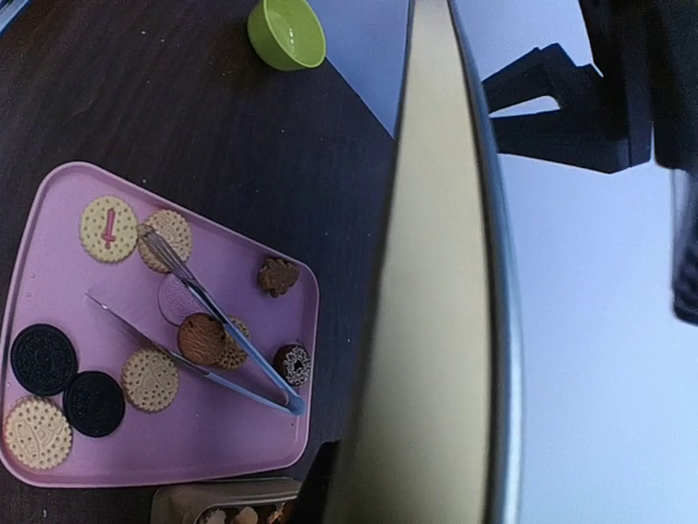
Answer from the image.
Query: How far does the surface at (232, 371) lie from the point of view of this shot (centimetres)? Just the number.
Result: 31.0
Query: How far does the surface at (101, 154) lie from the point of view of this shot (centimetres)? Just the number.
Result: 22.6
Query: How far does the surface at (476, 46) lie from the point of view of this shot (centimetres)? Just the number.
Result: 52.2
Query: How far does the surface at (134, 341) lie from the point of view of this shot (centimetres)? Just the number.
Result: 23.6
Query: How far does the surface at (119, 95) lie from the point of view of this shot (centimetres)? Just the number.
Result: 23.7
